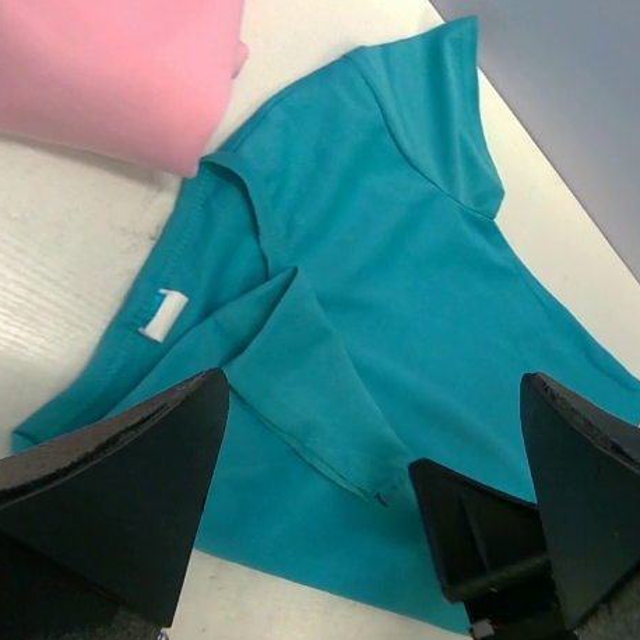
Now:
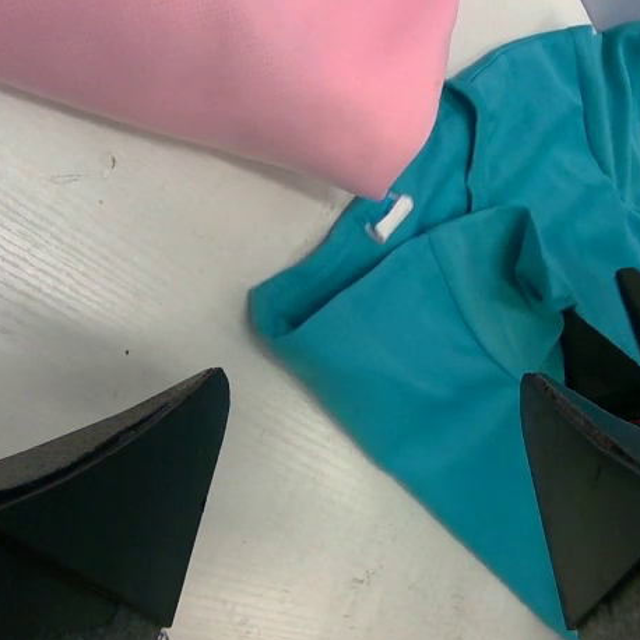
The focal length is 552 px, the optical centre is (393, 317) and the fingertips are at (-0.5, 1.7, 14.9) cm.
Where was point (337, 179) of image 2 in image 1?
[144, 159]
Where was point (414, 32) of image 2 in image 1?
[196, 18]
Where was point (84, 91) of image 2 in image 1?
out of view
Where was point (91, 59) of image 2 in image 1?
out of view
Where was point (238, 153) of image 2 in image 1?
[31, 136]
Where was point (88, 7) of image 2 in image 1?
out of view
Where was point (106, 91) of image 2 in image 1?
out of view
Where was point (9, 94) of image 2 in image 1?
out of view
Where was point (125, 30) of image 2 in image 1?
out of view
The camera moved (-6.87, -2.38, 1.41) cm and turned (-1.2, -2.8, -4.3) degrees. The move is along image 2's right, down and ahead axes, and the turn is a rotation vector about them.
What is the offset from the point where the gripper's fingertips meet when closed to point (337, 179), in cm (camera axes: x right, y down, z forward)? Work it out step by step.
Match in image 1: (144, 159)
Lens distortion: small
With the camera's turn undone = (144, 159) rotated by (1.2, 2.8, 4.3) degrees = (187, 133)
Shift in x = 187 - 337 = -150 px
Pixels from centre = 187 - 393 = -206 px
Depth = (focal length * move right - pixels from centre * move ahead) / shift = (552 * (-6.87) - (-206) * 1.41) / (-150) = (-3792.24 - (-290.46)) / (-150) = -3501.78 / (-150) = 23.3 cm
Right of the camera = (x - centre x) * depth / focal length = (337 - 393) * 23.3 / 552 = -2.4 cm
Down from the camera = (y - centre y) * depth / focal length = (179 - 317) * 23.3 / 552 = -5.8 cm
Offset = (right, down, depth) - fingertips = (-2.4, -5.8, 23.3) - (-0.5, 1.7, 14.9) = (-1.9, -7.5, 8.4) cm
Between the fingers? no
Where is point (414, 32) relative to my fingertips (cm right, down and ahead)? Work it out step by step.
Match in image 1: (196, 18)
Lens distortion: small
With the camera's turn undone = (196, 18) rotated by (1.2, 2.8, 4.3) degrees = (247, -5)
Shift in x = 247 - 414 = -167 px
Pixels from centre = 247 - 393 = -146 px
Depth = (focal length * move right - pixels from centre * move ahead) / shift = (552 * (-6.87) - (-146) * 1.41) / (-167) = (-3792.24 - (-205.86)) / (-167) = -3586.38 / (-167) = 21.5 cm
Right of the camera ~ 0.8 cm
Down from the camera ~ -11.3 cm
Offset = (right, down, depth) - fingertips = (0.8, -11.3, 21.5) - (-0.5, 1.7, 14.9) = (1.3, -13.0, 6.6) cm
Between the fingers? no
